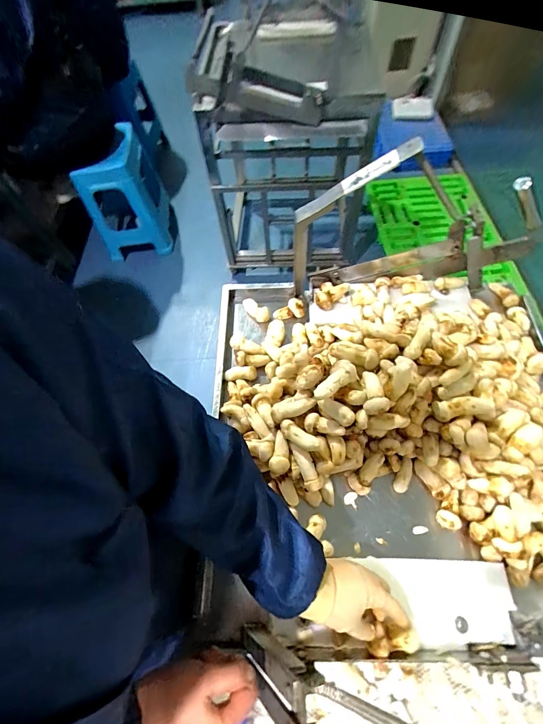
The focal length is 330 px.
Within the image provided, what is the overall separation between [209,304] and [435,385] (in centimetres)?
126.5

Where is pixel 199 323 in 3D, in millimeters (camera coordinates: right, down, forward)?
(-337, -179, 1543)

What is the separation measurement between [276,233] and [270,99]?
0.63 m

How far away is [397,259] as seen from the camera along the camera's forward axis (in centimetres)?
66.4

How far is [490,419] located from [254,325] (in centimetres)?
43.3

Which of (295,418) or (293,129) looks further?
(293,129)

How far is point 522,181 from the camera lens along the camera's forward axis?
1.587ft

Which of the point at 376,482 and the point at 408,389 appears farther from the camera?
the point at 376,482

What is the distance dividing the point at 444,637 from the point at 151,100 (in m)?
2.44

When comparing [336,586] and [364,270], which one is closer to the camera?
[336,586]

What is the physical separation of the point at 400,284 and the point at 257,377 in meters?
0.34

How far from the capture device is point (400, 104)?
1753 millimetres

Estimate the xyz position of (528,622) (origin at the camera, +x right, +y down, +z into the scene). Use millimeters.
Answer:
(335, 339, 428)

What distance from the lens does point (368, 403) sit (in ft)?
1.47

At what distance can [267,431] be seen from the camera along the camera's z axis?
1.691ft

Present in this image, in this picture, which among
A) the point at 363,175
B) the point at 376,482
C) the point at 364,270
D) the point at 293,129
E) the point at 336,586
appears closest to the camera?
the point at 336,586

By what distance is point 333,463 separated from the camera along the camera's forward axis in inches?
18.48

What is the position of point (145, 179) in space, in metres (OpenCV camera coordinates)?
(-0.615, -0.887, 1.598)

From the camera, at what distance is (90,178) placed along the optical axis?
1423 mm

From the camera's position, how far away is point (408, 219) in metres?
1.60

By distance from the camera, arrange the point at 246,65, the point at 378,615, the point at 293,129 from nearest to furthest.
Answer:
the point at 378,615 < the point at 246,65 < the point at 293,129

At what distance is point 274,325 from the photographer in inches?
24.83

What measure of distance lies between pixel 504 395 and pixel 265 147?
105.0 centimetres
